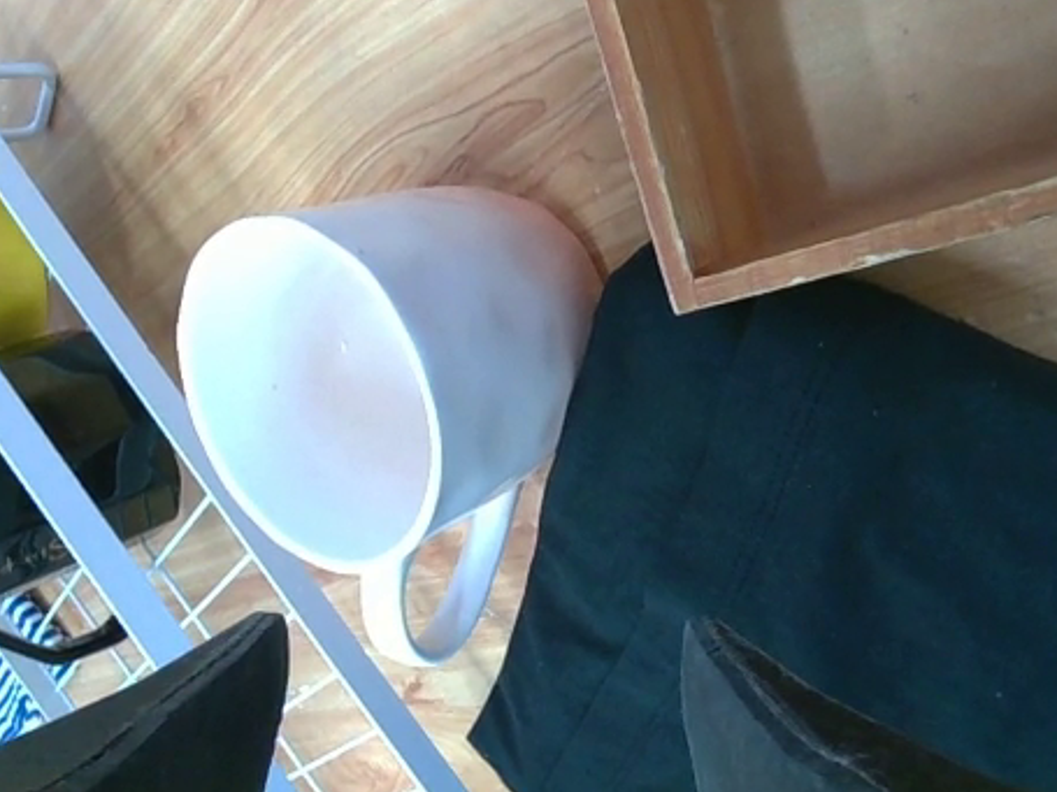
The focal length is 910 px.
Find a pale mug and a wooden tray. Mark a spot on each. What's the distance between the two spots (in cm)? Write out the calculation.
Pale mug: at (468, 284), depth ≈ 20.6 cm
Wooden tray: at (823, 121), depth ≈ 20.5 cm
Gap in the image plane ≈ 9.0 cm
Depth gap = 20.6 - 20.5 = 0.1 cm
Distance = √(gap in the image plane² + depth gap²) = √(9.0² + 0.1²) = 9.0 cm
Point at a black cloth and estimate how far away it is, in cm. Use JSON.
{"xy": [1000, 551], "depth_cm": 19.2}
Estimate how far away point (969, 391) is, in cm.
18.8
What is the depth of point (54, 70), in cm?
35.8
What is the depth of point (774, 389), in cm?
20.2
